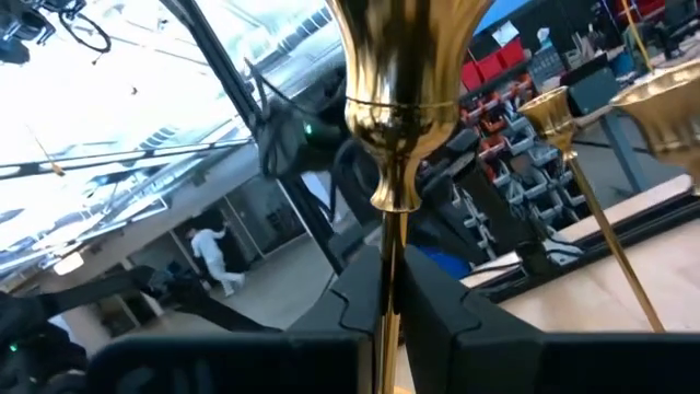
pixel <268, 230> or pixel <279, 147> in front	pixel <279, 147>
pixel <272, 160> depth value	34.0 centimeters
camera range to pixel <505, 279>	77.8 centimeters
